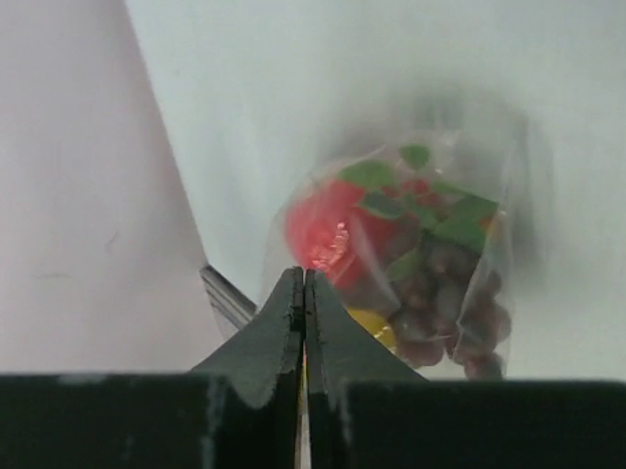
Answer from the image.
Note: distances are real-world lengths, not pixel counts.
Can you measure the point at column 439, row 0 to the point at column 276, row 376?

roughly 10.4 in

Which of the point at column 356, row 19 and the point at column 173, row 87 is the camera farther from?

the point at column 173, row 87

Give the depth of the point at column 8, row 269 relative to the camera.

roughly 27.7 in

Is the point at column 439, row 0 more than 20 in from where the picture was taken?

no

